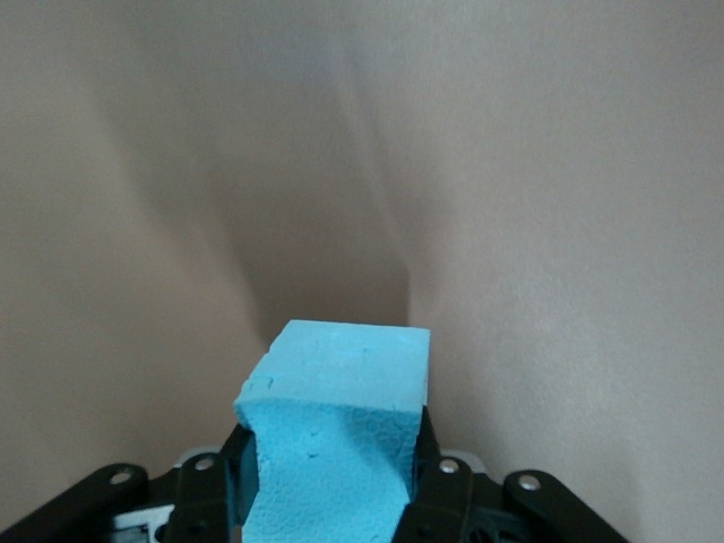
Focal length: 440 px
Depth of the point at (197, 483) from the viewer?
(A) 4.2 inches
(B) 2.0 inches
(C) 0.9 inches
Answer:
(A)
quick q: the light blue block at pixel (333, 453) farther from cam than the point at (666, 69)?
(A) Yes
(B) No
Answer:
(B)
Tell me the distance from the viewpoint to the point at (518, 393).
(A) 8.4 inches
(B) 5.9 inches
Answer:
(A)
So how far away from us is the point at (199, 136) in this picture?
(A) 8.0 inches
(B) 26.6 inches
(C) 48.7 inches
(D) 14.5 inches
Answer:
(A)
